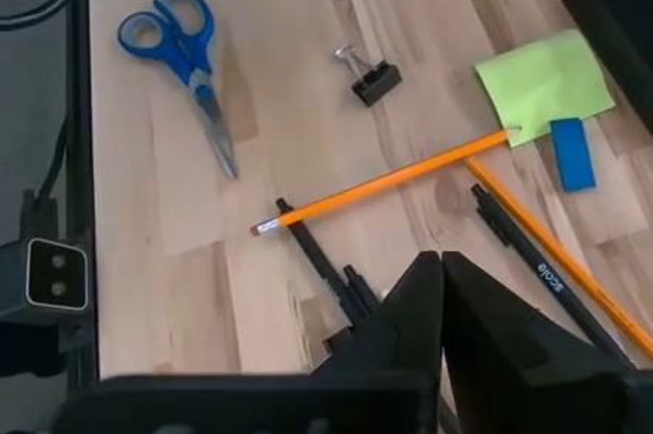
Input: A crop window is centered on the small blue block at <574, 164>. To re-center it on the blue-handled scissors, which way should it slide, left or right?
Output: left
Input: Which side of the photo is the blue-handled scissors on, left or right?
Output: left
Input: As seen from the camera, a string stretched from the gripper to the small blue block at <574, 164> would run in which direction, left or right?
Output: right
